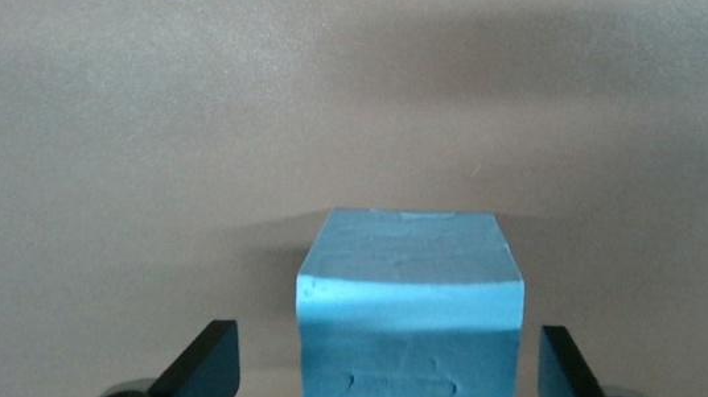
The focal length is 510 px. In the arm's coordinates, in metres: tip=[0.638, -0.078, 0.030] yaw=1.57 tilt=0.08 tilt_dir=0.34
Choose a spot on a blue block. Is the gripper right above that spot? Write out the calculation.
Blue block: pixel (406, 362)
Spot straight below the gripper: (389, 354)
Offset right in the image ≈ 0.006 m
Offset up in the image ≈ 0.016 m
Image right, in the arm's axes = (cos(yaw), sin(yaw)) = (cos(1.57), sin(1.57)) = (0.001, 1.000)
Image up, in the arm's axes = (-sin(yaw), cos(yaw)) = (-1.000, 0.001)
Move = offset right × image right + offset up × image up = 0.006 × (0.001, 1.000) + 0.016 × (-1.000, 0.001) = (-0.016, 0.006) m
Goal = tip + move = (0.638, -0.078) + (-0.016, 0.006) = (0.622, -0.072) m
Distance to move = √((-0.016)² + 0.006²) = 0.017 m
Lined up (within 0.02 m)? 0.017 < 0.02, so yes
